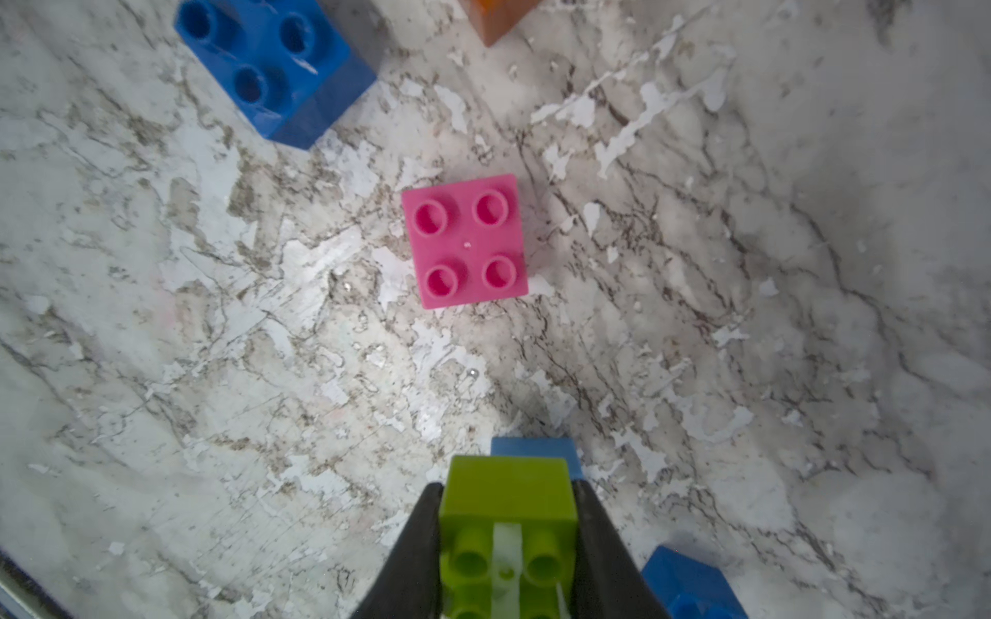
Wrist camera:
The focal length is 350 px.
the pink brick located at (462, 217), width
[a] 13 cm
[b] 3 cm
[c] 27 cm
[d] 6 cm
b
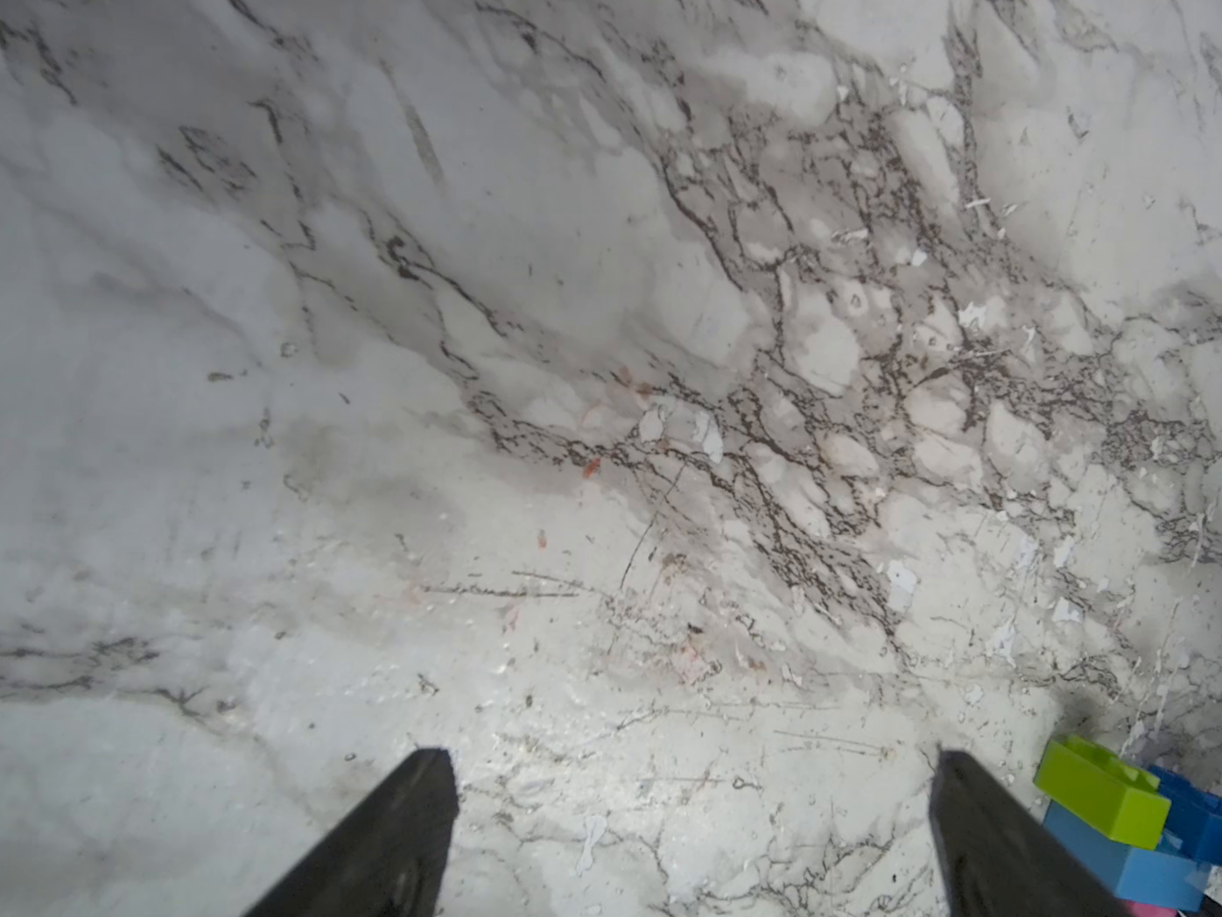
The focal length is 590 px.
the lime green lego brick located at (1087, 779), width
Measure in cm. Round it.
3 cm
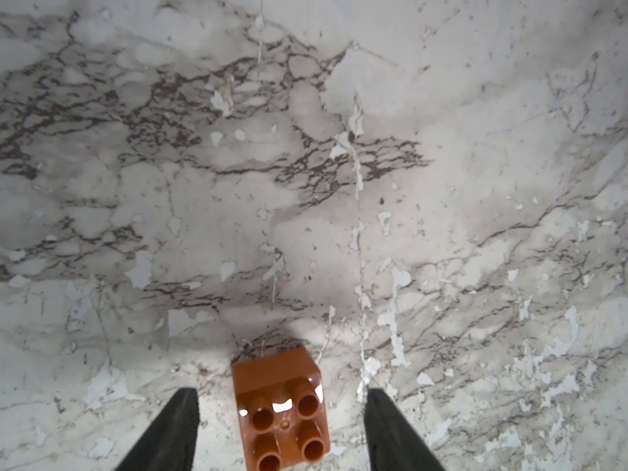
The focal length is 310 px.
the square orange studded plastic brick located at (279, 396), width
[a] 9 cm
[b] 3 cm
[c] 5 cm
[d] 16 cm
b
